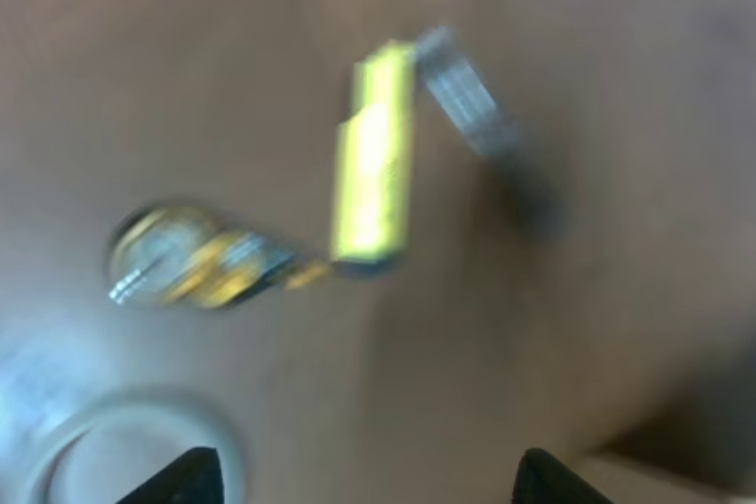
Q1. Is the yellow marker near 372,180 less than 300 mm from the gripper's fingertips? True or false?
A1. True

